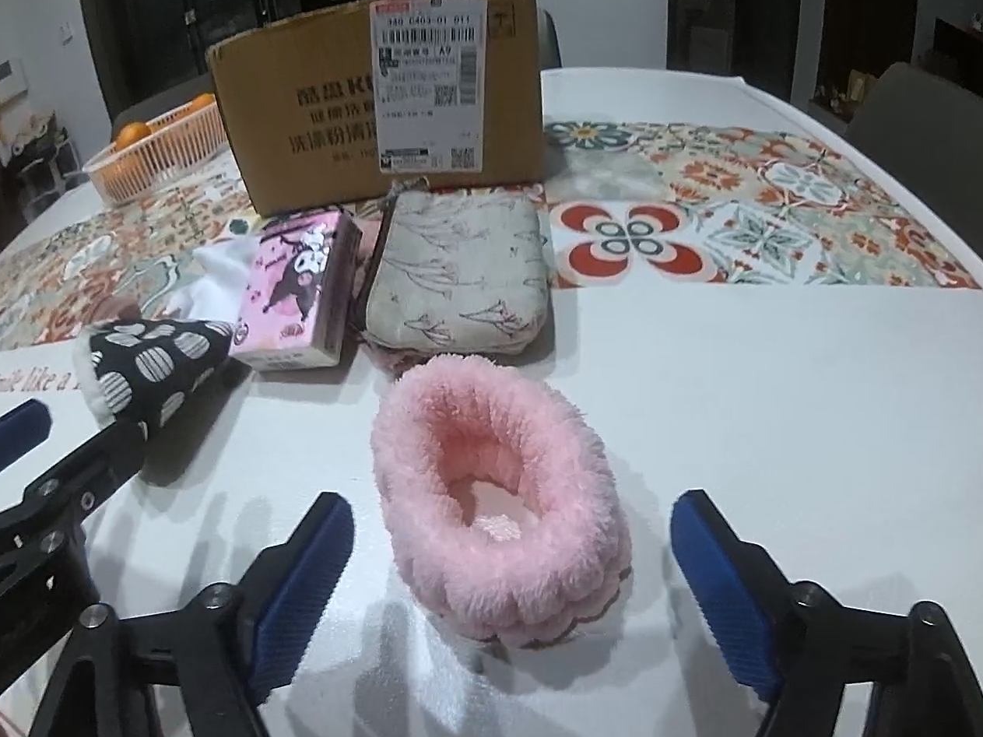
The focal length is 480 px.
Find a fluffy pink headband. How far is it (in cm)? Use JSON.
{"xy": [458, 417], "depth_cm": 13.6}
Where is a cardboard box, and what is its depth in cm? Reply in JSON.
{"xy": [293, 83], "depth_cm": 26.1}
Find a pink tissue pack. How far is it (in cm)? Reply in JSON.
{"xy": [293, 311], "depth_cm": 18.7}
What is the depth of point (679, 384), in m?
0.190
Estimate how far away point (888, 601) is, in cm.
11.2
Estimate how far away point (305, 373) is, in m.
0.210
